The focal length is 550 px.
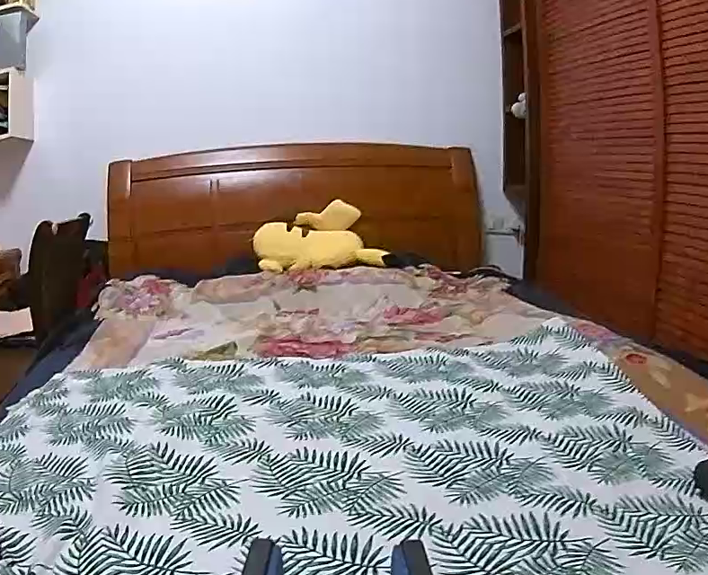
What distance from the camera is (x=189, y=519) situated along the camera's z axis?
593mm

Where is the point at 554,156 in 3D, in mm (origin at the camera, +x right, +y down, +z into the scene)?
(690, -482, 1815)

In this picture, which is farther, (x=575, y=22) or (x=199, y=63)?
(x=199, y=63)

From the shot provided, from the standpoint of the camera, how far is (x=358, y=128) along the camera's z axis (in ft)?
7.315

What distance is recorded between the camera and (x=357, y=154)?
2189mm

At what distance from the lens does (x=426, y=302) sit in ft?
5.650

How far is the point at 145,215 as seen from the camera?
2.040 metres

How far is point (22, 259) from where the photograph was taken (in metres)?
2.042

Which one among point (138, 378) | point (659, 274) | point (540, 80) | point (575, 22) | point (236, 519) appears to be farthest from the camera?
point (540, 80)

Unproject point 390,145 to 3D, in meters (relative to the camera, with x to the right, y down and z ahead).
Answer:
(0.148, -0.591, 2.224)

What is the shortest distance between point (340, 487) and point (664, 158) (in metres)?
1.147

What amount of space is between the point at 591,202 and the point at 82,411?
149.4cm

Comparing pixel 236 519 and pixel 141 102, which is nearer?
pixel 236 519

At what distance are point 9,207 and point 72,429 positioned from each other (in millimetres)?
1637

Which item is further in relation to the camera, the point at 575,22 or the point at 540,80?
the point at 540,80

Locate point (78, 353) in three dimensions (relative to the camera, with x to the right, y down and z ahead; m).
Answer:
(-0.698, 0.141, 1.278)

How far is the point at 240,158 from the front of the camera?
2122 millimetres

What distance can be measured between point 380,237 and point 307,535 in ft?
5.480

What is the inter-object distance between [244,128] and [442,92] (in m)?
0.830

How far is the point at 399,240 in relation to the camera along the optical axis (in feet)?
7.164

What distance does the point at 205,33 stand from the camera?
2.050 meters

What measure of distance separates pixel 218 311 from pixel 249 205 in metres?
0.599

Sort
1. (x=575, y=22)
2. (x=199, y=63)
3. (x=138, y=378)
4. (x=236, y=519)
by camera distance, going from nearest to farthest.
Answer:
(x=236, y=519) → (x=138, y=378) → (x=575, y=22) → (x=199, y=63)
